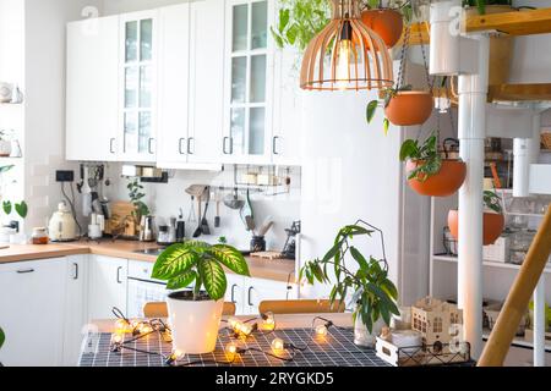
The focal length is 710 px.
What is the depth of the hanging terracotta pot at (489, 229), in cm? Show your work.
Edge pixels: (447, 226), (503, 228)
Physical span ≈ 16.1 cm
Span in pixels = √((503 − 447)² + (228 − 226)²) = 56 px
Depth = focal length × physical span ÷ span in pixels = 710 × 16.1 ÷ 56 = 204.1 cm
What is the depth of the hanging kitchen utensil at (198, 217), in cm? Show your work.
Edge pixels: (199, 197), (196, 237)
Physical span ≈ 27.5 cm
Span in pixels = √((199 − 196)² + (237 − 197)²) = 40 px
Depth = focal length × physical span ÷ span in pixels = 710 × 27.5 ÷ 40 = 488.1 cm
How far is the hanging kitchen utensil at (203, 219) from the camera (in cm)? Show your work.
Edge pixels: (205, 186), (205, 234)
Physical span ≈ 32.4 cm
Span in pixels = 234 − 186 = 48 px
Depth = focal length × physical span ÷ span in pixels = 710 × 32.4 ÷ 48 = 479.2 cm
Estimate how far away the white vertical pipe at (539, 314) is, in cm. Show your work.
Edge pixels: (539, 278), (539, 366)
Physical span ≈ 20.1 cm
Span in pixels = 366 − 278 = 88 px
Depth = focal length × physical span ÷ span in pixels = 710 × 20.1 ÷ 88 = 162.2 cm
